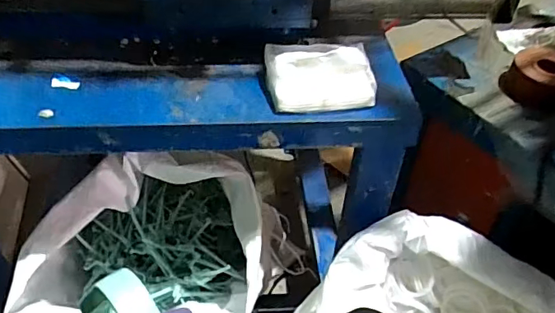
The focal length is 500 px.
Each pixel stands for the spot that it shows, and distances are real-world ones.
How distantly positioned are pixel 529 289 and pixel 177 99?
0.511 meters

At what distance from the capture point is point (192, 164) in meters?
0.782

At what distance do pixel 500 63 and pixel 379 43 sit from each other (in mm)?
262

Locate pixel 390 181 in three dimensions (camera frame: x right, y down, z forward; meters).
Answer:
(0.150, 0.033, 0.665)

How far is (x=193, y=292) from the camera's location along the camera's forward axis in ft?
2.805

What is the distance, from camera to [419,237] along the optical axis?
2.245 feet

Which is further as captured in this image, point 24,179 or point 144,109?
point 24,179

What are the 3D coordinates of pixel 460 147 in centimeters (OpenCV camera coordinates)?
(29.1, -1.4, 79.6)

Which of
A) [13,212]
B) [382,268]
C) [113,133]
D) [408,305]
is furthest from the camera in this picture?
[13,212]

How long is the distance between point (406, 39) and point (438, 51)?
116.4 cm

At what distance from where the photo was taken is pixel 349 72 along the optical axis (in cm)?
59.0

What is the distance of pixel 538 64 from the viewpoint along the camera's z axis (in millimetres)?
765

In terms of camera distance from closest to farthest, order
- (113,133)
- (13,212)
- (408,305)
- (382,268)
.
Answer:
1. (113,133)
2. (382,268)
3. (408,305)
4. (13,212)

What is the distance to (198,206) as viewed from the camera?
1006 millimetres

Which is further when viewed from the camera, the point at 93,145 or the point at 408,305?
the point at 408,305

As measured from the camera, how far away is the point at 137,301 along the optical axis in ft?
1.142

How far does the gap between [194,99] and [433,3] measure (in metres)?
0.352

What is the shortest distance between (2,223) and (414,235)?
1.042 metres

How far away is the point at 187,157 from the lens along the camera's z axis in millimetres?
774

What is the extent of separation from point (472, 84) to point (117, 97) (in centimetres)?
52.8

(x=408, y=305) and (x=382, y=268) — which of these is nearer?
(x=382, y=268)

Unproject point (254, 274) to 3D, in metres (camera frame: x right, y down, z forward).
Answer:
(-0.034, 0.171, 0.727)

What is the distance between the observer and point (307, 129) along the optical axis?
59.2cm
